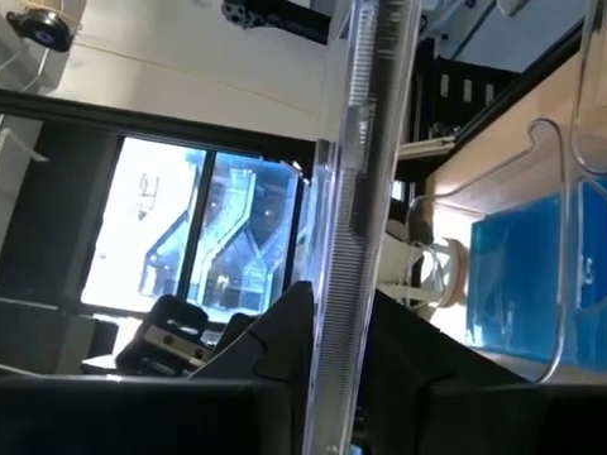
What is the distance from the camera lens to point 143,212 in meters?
3.604

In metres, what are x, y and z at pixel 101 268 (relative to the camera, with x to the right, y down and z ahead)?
(-1.795, 0.365, 3.526)

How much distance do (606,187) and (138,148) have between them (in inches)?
151.58

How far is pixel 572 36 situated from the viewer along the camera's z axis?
16.48 inches

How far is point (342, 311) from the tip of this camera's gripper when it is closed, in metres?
0.034

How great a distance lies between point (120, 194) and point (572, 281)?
379.2cm

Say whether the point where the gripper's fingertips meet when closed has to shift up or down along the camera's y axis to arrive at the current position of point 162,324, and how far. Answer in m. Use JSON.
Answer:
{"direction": "down", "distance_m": 0.039}

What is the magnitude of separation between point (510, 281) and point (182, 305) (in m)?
0.329

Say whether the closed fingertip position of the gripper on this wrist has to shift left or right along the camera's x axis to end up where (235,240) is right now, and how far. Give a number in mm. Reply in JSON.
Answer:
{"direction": "left", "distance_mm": 619}

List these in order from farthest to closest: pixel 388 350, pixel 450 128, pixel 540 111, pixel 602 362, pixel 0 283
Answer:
pixel 0 283 → pixel 450 128 → pixel 540 111 → pixel 602 362 → pixel 388 350

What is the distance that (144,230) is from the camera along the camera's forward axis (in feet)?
11.781

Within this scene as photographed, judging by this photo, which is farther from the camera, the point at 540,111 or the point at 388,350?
the point at 540,111

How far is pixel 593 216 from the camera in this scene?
1.056ft

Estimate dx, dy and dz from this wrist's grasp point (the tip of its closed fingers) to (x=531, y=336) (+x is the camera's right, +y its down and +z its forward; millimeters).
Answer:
(203, 80, 271)

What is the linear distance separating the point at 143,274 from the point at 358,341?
3.771 m

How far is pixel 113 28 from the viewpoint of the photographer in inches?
140.82

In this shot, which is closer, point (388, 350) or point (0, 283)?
point (388, 350)

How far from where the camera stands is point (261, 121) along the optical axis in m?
3.550

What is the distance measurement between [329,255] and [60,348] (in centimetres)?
405.9

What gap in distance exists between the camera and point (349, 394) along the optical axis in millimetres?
79

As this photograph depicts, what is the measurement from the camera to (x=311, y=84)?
3588 mm

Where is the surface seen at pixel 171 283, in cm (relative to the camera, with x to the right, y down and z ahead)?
(-117.2, 49.7, 355.1)

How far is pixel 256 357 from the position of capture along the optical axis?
66 mm

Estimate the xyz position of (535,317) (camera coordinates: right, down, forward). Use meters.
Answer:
(0.208, 0.082, 0.377)

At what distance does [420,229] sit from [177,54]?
3600 mm

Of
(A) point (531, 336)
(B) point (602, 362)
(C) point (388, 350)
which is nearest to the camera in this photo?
(C) point (388, 350)

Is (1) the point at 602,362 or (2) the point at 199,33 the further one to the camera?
(2) the point at 199,33
